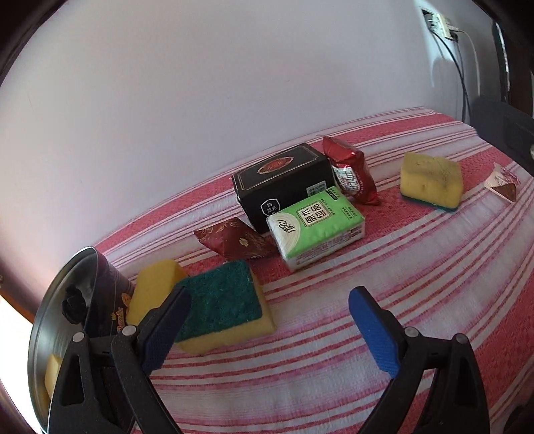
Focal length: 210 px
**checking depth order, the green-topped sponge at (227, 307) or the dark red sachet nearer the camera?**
green-topped sponge

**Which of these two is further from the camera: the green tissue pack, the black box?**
black box

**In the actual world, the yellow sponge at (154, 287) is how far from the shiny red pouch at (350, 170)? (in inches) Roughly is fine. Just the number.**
8

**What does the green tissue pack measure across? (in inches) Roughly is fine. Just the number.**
3

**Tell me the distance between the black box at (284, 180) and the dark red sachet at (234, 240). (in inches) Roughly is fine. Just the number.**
3

